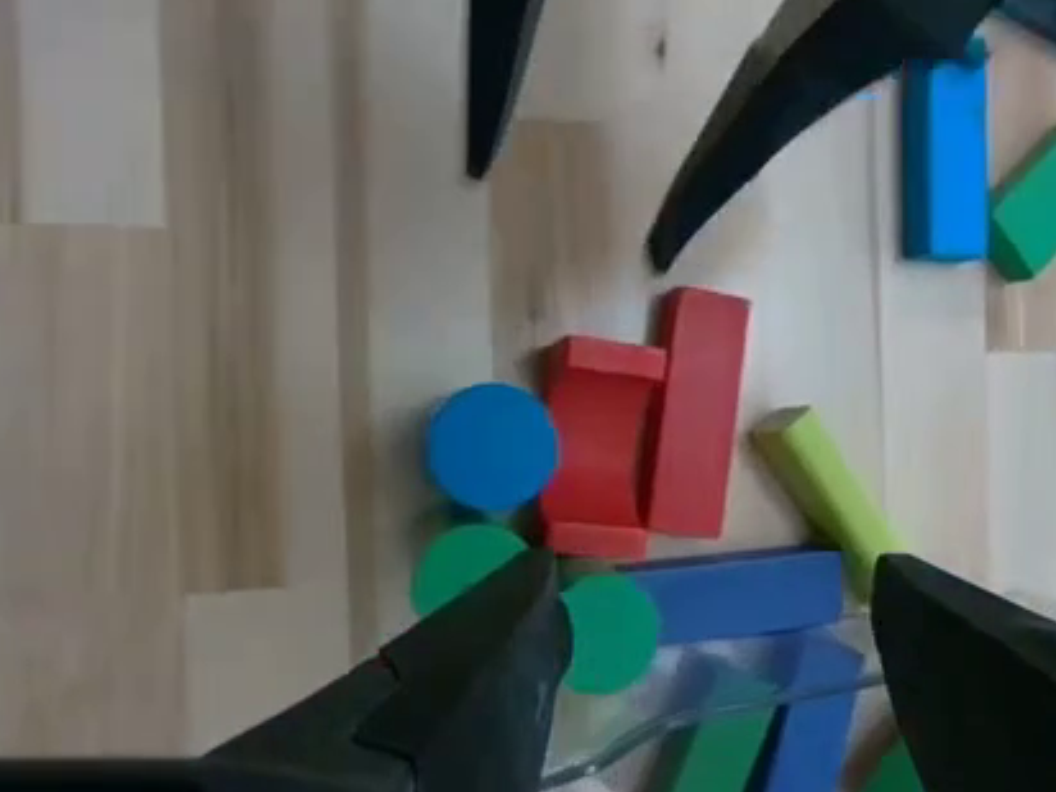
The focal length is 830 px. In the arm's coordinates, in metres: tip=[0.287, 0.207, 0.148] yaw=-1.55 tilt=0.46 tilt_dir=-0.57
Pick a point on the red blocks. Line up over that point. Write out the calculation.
Red blocks: at (636, 437)
Spot straight below the gripper: (566, 516)
Gap right in the picture ≈ 0.021 m
Gap up in the picture ≈ 0.023 m
Picture right, in the arm's axes = (cos(yaw), sin(yaw)) = (cos(-1.55), sin(-1.55)) = (0.021, -1.000)
Picture up, in the arm's axes = (-sin(yaw), cos(yaw)) = (1.000, 0.021)
Move = gap right · picture right + gap up · picture up = 0.021 · (0.021, -1.000) + 0.023 · (1.000, 0.021) = (0.023, -0.021) m
Goal = tip + move = (0.287, 0.207) + (0.023, -0.021) = (0.310, 0.186) m
Length of the move = √(0.023² + (-0.021)²) = 0.031 m
Already lined up (within 0.02 m)? 0.031 ≥ 0.02, so no
